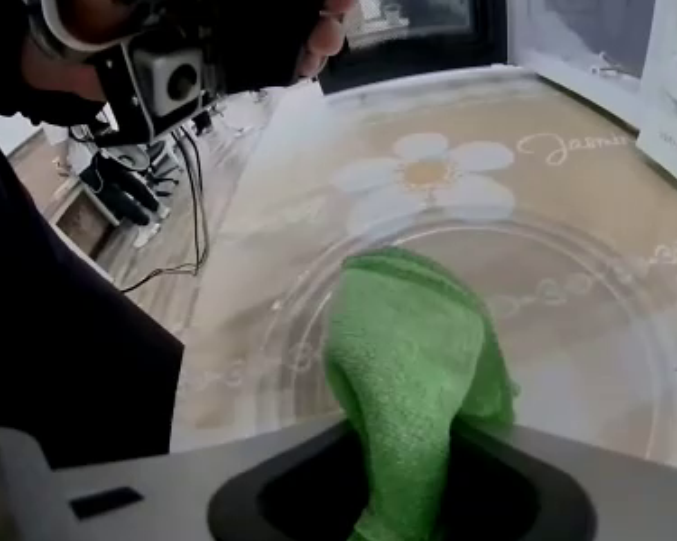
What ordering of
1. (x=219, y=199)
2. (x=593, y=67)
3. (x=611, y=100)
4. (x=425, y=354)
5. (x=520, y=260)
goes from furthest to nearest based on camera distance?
1. (x=219, y=199)
2. (x=593, y=67)
3. (x=611, y=100)
4. (x=520, y=260)
5. (x=425, y=354)

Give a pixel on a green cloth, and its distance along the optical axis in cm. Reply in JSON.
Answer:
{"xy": [407, 348], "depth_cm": 8.1}

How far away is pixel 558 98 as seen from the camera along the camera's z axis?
0.28m

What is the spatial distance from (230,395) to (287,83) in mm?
182

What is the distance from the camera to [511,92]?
318 mm

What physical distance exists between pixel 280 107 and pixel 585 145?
0.60 meters

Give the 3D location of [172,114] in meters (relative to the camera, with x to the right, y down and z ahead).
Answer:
(-0.088, -0.079, 0.126)

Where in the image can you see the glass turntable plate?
(614, 348)

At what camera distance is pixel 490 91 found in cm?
33.8

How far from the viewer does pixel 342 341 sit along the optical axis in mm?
87

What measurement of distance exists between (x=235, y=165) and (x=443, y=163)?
2947mm

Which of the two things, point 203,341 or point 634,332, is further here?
point 203,341

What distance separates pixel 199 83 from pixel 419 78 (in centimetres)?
48.2

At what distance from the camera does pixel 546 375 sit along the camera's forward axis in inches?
4.05

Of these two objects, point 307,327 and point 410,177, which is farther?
point 410,177

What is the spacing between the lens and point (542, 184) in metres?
0.18

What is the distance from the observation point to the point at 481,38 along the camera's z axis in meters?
0.35

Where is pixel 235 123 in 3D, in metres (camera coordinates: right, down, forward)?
(-1.513, -2.054, 3.649)

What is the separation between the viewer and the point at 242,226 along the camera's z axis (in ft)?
0.96
